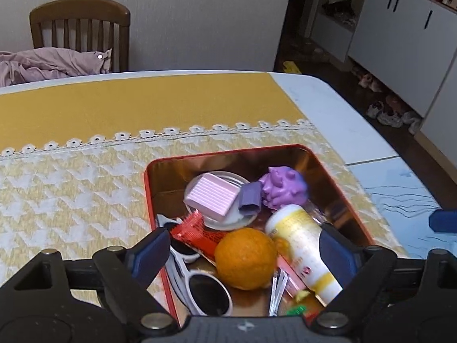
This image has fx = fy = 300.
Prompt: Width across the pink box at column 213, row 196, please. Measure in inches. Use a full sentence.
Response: The width across the pink box at column 213, row 196 works out to 1.7 inches.

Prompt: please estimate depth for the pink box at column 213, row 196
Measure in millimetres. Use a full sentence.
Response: From the lens, the pink box at column 213, row 196 is about 292 millimetres away.

